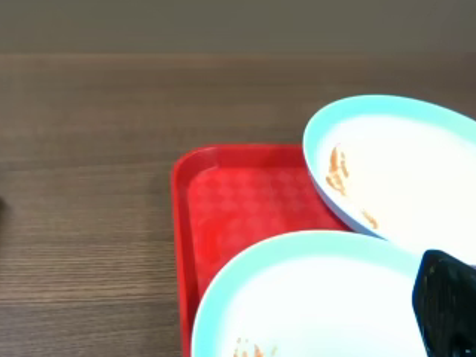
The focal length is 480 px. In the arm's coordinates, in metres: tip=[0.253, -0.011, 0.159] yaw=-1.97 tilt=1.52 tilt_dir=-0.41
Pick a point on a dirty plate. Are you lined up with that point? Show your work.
Dirty plate: pixel (423, 179)
Spot straight below the gripper: below the picture
Gap right in the picture: about 0.218 m
Gap up in the picture: about 0.257 m
Picture right, in the arm's axes = (cos(yaw), sin(yaw)) = (cos(-1.97), sin(-1.97)) = (-0.389, -0.921)
Picture up, in the arm's axes = (-sin(yaw), cos(yaw)) = (0.921, -0.389)
Move = gap right * picture right + gap up * picture up = 0.218 * (-0.389, -0.921) + 0.257 * (0.921, -0.389) = (0.152, -0.301) m
New position = tip + move = (0.253, -0.011) + (0.152, -0.301) = (0.405, -0.312) m
Length of the move = sqrt(0.152^2 + (-0.301)^2) = 0.337 m
Lined up (within 0.02 m)? 0.337 >= 0.02, so no
